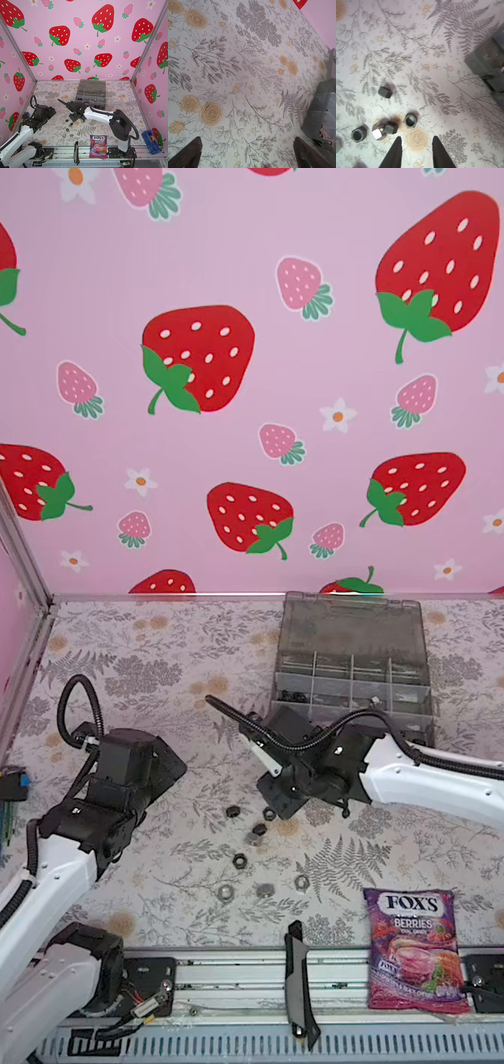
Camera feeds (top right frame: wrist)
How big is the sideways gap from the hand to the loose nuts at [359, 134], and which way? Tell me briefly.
About 96 millimeters left, I think.

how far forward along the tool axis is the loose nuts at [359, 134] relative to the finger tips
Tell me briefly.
58 millimeters more.

